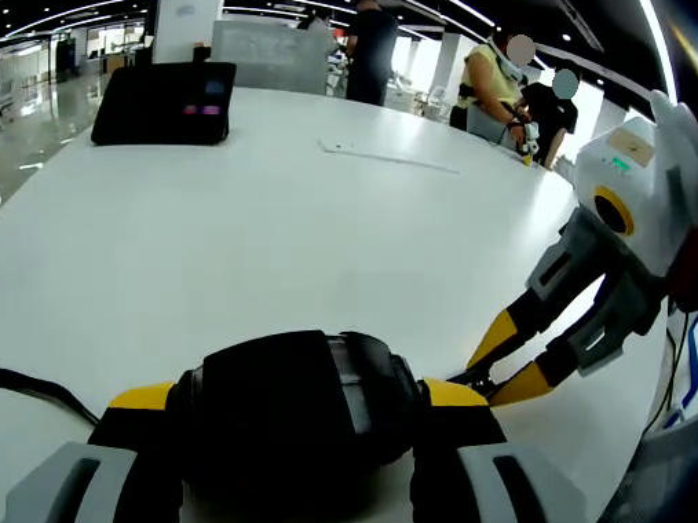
**Would you say the spot at pixel 263,25 is behind the case near 293,417, depth-wise, from the camera's view?**
Yes

**I need the depth offset of the spot at pixel 482,282 relative to the spot at pixel 127,397, please. A rough figure will do.**
Roughly 21 cm farther from the camera.

**Give me the depth of the spot at pixel 426,171. A rough figure will do.**
The camera is 52 cm from the spot at pixel 426,171.

**Between the case near 293,417 and the spot at pixel 263,25, what's the distance? A rough figure will do.**
It comes to 123 cm.

